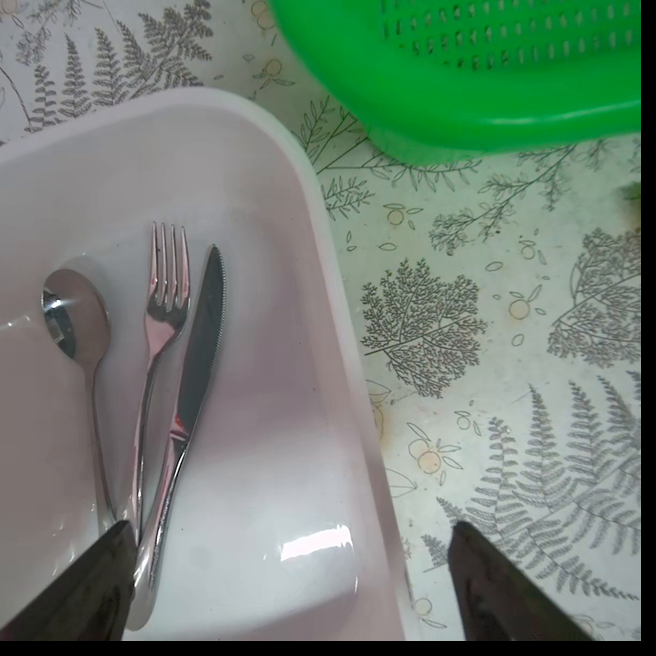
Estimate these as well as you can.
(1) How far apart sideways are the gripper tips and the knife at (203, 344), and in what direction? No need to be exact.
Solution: Left 44 millimeters.
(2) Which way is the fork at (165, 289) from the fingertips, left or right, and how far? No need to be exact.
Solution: Left 64 millimeters.
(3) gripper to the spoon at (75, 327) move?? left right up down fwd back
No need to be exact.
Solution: Left 111 millimeters, up 8 millimeters, forward 109 millimeters.
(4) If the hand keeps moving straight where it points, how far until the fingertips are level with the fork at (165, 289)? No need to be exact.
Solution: 116 millimeters.
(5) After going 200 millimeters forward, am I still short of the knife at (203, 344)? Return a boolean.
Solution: False
